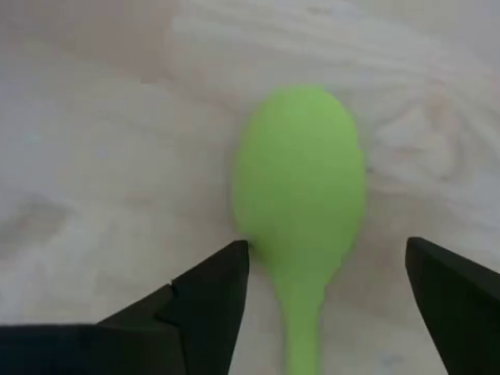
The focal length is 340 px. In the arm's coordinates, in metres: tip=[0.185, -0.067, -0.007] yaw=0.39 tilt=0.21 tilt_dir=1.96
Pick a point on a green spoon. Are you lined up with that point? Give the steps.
Green spoon: at (298, 176)
Going straight down, the gripper lands at: (322, 242)
Offset right in the image ≈ -0.009 m
Offset up in the image ≈ 0.023 m
Image right, in the arm's axes = (cos(yaw), sin(yaw)) = (cos(0.39), sin(0.39)) = (0.925, 0.380)
Image up, in the arm's axes = (-sin(yaw), cos(yaw)) = (-0.380, 0.925)
Move = offset right × image right + offset up × image up = -0.009 × (0.925, 0.380) + 0.023 × (-0.380, 0.925) = (-0.017, 0.018) m
Goal = tip + move = (0.185, -0.067) + (-0.017, 0.018) = (0.168, -0.049) m
Length of the move = √((-0.017)² + 0.018²) = 0.025 m
Lined up (within 0.02 m)? 0.025 ≥ 0.02, so no
